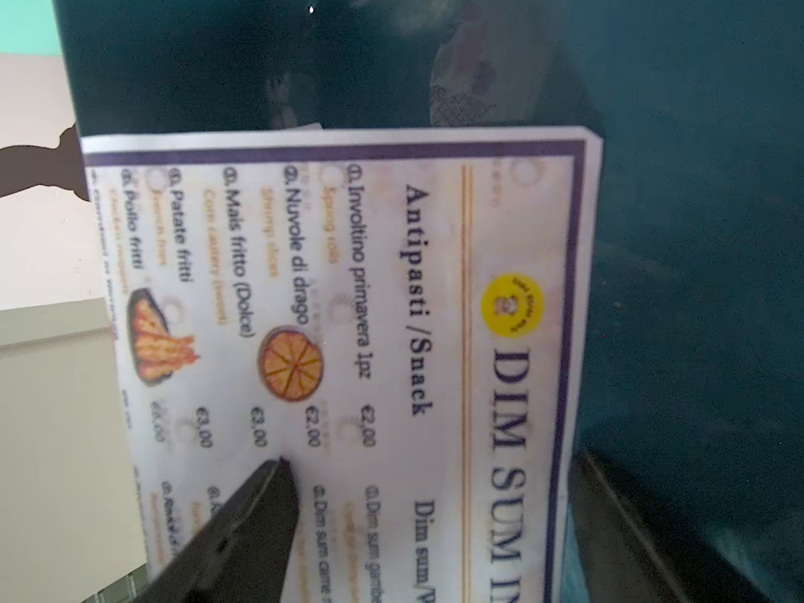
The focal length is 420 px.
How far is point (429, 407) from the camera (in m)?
0.09
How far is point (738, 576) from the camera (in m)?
0.06
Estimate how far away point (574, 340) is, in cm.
8.4
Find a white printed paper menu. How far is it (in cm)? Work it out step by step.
Position in the image: (346, 283)
Edges: (120, 384), (579, 377)
Size in pixels = √((579 − 120)² + (384 − 377)²) = 459 px
Physical size ≈ 9.9 cm
Depth = focal length × physical size / size in pixels = 420 × 9.9 / 459 = 9.1 cm
